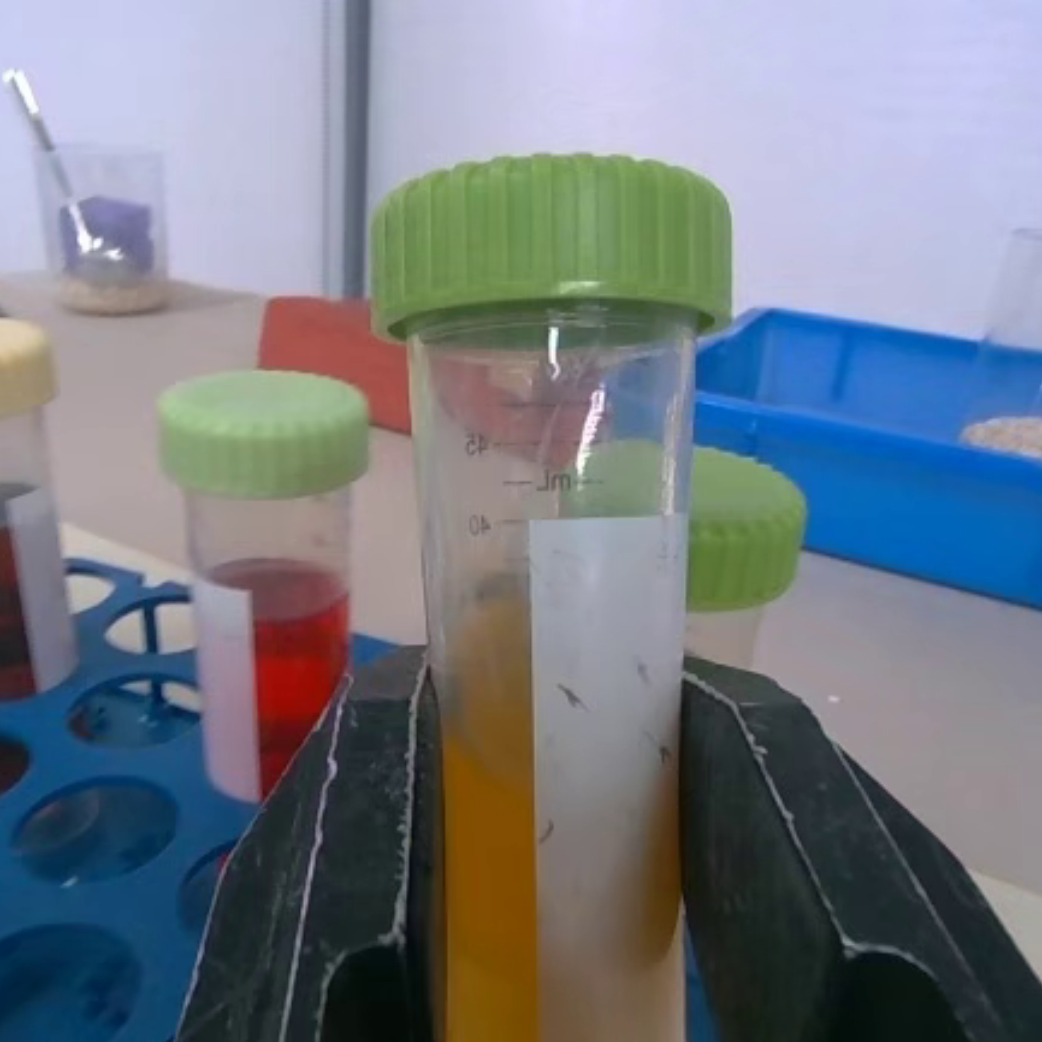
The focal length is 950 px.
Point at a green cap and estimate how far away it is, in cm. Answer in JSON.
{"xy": [256, 431], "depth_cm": 14.9}
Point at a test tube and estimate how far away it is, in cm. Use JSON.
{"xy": [549, 287], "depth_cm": 7.3}
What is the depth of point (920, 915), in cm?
6.0
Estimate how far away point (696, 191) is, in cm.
7.7
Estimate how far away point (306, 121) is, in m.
0.888
